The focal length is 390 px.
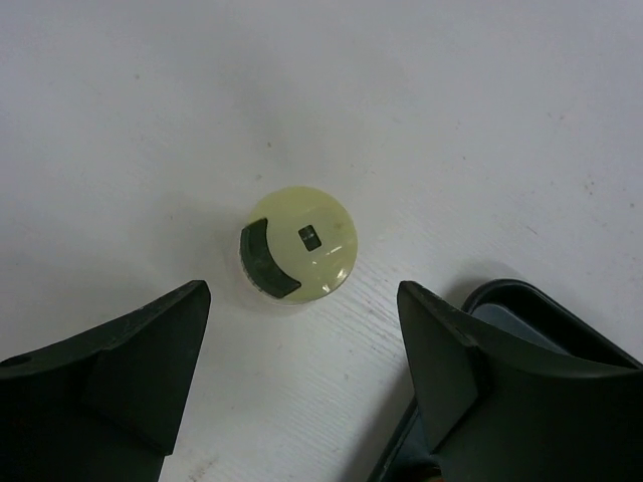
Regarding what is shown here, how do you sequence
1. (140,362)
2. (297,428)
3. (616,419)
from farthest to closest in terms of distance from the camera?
(297,428) > (140,362) > (616,419)

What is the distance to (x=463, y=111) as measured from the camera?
302 millimetres

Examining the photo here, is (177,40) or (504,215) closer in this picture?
(177,40)

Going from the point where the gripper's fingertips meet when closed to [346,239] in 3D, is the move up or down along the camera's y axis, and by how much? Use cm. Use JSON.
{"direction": "up", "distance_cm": 1.9}

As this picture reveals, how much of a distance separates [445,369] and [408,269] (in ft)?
0.614

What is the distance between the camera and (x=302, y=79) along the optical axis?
0.281 meters

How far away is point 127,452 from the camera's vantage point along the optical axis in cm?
8.8

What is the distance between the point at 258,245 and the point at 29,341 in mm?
173

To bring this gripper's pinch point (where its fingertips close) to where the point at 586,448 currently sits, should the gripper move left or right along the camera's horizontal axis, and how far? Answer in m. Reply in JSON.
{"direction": "right", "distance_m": 0.039}

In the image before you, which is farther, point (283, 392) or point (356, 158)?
point (356, 158)

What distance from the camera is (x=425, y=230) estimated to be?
28.2 cm

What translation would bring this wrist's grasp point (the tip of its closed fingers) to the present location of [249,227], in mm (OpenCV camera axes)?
(-20, -24, 3)

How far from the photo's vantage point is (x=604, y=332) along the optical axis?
29.8 centimetres

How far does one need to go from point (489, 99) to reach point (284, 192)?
0.768ft

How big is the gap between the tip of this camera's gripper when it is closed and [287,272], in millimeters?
9

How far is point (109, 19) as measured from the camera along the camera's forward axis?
10.31 inches

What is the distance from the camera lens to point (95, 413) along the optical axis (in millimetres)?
76

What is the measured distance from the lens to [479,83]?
0.308 metres

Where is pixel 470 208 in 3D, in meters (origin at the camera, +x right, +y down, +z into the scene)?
(0.117, -0.029, 0.291)

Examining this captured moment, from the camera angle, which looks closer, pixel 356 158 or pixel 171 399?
pixel 171 399

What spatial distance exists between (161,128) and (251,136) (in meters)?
0.059

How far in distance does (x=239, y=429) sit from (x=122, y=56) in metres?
0.255

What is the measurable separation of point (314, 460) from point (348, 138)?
0.714 ft

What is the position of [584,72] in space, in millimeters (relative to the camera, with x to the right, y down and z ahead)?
(230, -148, 329)

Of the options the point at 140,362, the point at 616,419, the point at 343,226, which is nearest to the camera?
the point at 616,419

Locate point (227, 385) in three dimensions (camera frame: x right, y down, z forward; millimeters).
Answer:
(-54, 86, 243)

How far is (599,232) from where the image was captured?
31.0 cm
